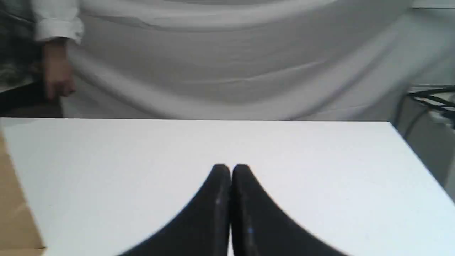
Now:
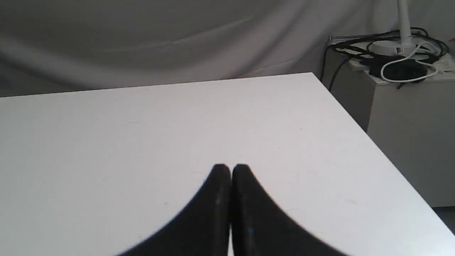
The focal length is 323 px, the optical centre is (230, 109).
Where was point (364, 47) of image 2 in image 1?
[447, 99]
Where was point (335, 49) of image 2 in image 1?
[414, 97]
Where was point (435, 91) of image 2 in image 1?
out of view
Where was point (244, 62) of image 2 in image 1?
[313, 103]
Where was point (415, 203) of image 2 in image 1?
out of view
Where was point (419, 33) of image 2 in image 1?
out of view
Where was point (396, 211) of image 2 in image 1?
out of view
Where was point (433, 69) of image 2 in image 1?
out of view
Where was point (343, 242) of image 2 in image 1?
out of view
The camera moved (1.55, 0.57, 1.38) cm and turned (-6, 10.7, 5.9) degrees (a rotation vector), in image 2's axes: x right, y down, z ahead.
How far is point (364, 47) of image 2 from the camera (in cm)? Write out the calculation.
Match in image 1: (447, 99)
Lens distortion: small
Corrected for the turn = (447, 99) rotated by (6, -10.7, -5.9) degrees = (367, 50)
Shift in x = 367 - 364 = 3 px, too small to triangulate
Depth ~ 120.7 cm
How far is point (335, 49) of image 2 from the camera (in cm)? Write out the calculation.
Match in image 1: (414, 97)
Lens distortion: small
Corrected for the turn = (414, 97) rotated by (6, -10.7, -5.9) degrees = (339, 51)
Shift in x = 339 - 335 = 4 px, too small to triangulate
Depth ~ 122.4 cm
